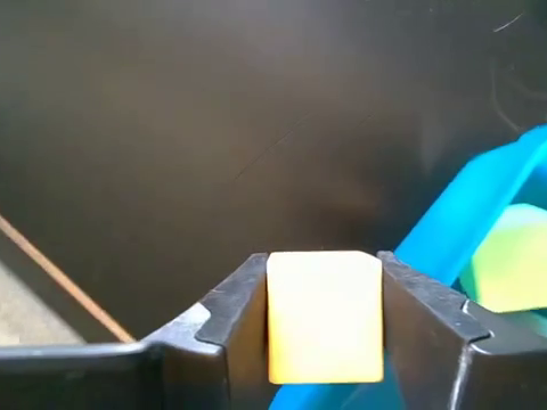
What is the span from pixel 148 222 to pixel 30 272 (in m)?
0.091

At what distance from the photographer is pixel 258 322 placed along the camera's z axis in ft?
0.272

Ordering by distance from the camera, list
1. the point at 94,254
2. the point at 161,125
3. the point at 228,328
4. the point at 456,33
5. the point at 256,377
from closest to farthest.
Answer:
1. the point at 228,328
2. the point at 256,377
3. the point at 456,33
4. the point at 161,125
5. the point at 94,254

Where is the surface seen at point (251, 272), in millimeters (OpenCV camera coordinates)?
(-5, 17, 91)

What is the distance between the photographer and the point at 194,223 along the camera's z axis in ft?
0.638

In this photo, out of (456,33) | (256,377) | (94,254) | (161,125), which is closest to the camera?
(256,377)

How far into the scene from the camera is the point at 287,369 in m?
0.087

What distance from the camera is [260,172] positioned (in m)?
0.181

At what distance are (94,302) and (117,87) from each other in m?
0.123

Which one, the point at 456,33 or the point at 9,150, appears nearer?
the point at 456,33

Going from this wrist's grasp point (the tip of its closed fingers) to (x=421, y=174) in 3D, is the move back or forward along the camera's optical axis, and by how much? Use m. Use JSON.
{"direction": "forward", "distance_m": 0.052}

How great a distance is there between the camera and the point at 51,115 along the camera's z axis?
0.682 feet

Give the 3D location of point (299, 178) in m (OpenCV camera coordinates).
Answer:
(0.012, -0.013, 0.176)

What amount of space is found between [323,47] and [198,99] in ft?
0.211

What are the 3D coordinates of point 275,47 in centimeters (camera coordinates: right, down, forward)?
(0.1, -7.2, 17.0)

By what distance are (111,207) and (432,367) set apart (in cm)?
18.4

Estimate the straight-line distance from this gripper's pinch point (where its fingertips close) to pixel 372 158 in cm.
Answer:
7.5

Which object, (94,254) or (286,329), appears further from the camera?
(94,254)

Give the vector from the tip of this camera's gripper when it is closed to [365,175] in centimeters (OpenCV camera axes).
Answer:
(2.6, -3.2, 5.9)

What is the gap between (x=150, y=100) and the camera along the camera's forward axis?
0.625ft

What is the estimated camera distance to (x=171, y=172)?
19.3 centimetres

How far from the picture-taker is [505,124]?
0.148m

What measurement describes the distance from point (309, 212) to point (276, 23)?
0.288ft

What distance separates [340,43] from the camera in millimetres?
162

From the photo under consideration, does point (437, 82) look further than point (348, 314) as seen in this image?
Yes

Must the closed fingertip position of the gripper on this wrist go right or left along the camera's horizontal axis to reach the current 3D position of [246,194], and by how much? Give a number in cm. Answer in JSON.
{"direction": "left", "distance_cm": 2.9}

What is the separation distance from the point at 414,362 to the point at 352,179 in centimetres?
10.3
